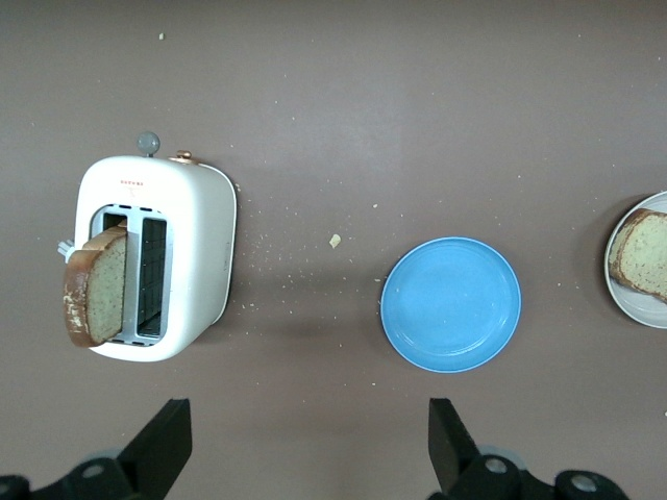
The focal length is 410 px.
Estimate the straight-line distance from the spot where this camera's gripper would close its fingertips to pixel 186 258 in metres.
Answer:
0.302

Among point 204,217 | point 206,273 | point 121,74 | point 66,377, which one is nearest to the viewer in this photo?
point 204,217

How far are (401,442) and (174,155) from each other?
1.784 feet

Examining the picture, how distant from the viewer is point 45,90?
55.0 centimetres

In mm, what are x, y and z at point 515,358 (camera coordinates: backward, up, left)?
(-602, -157, -268)

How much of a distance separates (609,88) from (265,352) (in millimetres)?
609

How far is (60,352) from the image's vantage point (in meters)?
0.606

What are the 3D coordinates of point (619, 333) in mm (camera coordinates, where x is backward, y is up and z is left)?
(-595, -119, -421)

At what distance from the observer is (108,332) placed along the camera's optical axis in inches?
15.96

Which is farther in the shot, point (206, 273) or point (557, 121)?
point (557, 121)

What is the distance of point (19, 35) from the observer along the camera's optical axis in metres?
0.540

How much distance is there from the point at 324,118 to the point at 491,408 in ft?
1.630

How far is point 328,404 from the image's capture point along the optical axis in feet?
2.020

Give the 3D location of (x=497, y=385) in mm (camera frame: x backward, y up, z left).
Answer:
(-609, -200, -244)

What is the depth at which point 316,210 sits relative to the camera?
572mm

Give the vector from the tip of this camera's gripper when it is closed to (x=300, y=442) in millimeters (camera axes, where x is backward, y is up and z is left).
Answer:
(-462, -231, 46)

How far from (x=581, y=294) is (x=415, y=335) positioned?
250 mm

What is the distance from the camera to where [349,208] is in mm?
571

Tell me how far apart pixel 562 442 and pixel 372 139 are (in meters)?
0.546

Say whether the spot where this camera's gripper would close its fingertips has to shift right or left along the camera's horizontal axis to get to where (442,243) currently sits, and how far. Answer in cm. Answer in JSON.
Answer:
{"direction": "right", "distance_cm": 15.9}

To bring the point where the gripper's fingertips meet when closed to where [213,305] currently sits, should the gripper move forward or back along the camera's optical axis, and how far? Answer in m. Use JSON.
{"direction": "forward", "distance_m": 0.349}

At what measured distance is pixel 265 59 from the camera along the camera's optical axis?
542 millimetres

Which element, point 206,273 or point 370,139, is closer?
point 206,273

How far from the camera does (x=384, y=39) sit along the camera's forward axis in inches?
21.15

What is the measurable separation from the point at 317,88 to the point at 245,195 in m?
0.177

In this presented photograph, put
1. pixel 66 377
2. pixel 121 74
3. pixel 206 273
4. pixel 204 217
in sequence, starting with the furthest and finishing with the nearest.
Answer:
pixel 66 377 > pixel 121 74 > pixel 206 273 > pixel 204 217
